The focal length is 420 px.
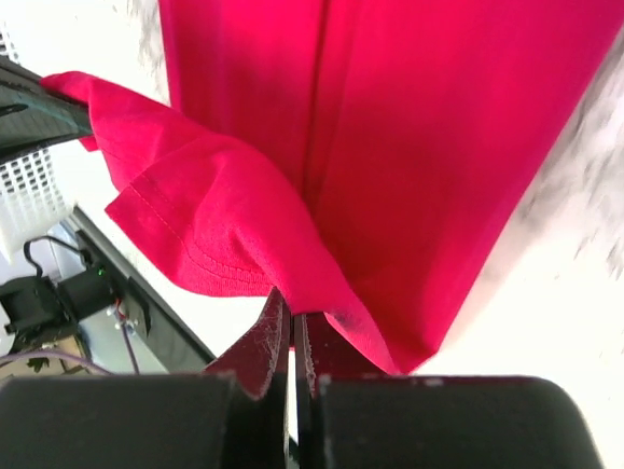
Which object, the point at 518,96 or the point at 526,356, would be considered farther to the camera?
the point at 526,356

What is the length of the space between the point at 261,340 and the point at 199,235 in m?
0.083

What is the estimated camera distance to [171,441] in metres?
0.031

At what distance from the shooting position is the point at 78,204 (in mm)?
587

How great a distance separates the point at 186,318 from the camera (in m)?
0.460

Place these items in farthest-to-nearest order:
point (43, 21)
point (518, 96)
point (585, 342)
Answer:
1. point (43, 21)
2. point (585, 342)
3. point (518, 96)

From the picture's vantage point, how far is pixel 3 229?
1.648 ft

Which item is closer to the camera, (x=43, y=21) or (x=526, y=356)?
(x=526, y=356)

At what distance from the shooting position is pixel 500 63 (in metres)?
0.143

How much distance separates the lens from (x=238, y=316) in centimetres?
36.6

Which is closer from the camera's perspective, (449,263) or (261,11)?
(449,263)

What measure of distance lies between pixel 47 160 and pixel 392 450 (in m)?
0.611

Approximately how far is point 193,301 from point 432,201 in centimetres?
31.4

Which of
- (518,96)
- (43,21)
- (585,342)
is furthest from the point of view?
(43,21)

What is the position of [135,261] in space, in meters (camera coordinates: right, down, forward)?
(-0.216, 0.033, 0.507)

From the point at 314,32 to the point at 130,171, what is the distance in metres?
0.105

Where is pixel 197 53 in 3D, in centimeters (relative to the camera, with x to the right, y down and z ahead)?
(-6.8, -10.8, 25.0)

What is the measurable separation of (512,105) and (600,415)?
130 mm

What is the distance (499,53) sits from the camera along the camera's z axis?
0.141 m

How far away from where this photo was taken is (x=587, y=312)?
0.523 feet

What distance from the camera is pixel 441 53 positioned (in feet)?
0.508

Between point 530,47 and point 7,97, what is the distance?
0.228m

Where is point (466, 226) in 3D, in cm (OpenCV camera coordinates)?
(6.2, -0.3, 17.2)
